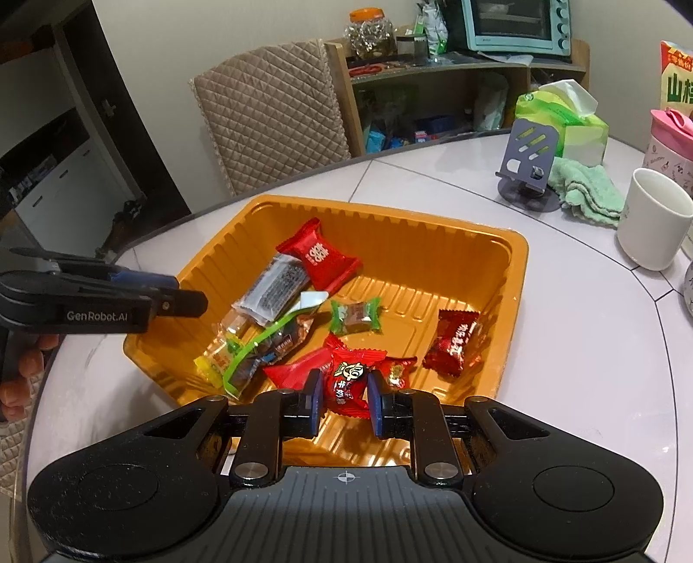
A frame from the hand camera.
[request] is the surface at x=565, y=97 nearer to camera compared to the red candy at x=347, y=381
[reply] no
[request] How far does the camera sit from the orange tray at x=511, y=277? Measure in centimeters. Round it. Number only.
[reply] 19
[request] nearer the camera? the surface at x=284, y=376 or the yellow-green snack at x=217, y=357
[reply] surface at x=284, y=376
